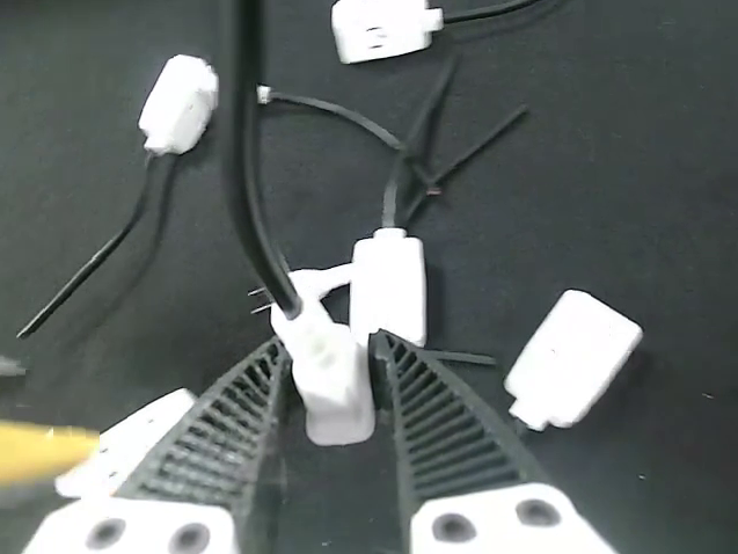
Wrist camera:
> I'd like the distance from the camera to the spot at [182, 139].
I'd estimate 30.0 centimeters.
> I'd like the distance from the camera to the loose white block at [574, 357].
I'd estimate 20.6 centimeters.
> I'd like the distance from the camera to the white socket block at [388, 290].
I'd estimate 22.9 centimeters.
